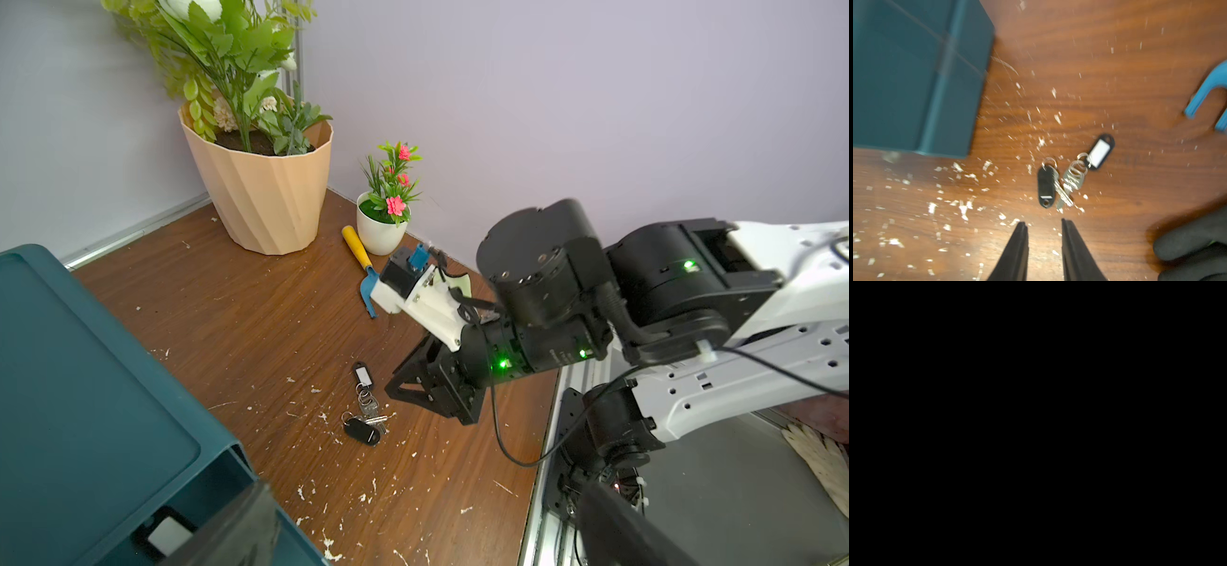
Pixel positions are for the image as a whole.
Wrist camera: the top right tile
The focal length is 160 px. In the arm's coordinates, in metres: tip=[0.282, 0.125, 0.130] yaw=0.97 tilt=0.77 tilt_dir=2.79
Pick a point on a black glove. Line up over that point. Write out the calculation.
Black glove: pixel (1208, 241)
Where the gripper would land: (1060, 210)
Offset right in the image ≈ 0.143 m
Offset up in the image ≈ -0.021 m
Image right, in the arm's axes = (cos(yaw), sin(yaw)) = (cos(0.97), sin(0.97)) = (0.565, 0.825)
Image up, in the arm's axes = (-sin(yaw), cos(yaw)) = (-0.825, 0.565)
Move = offset right * image right + offset up * image up = 0.143 * (0.565, 0.825) + (-0.021) * (-0.825, 0.565) = (0.098, 0.106) m
Target = tip + move = (0.282, 0.125) + (0.098, 0.106) = (0.380, 0.231) m
Distance to move = sqrt(0.098^2 + 0.106^2) = 0.144 m
Lined up already (within 0.02 m)? 0.144 >= 0.02, so no
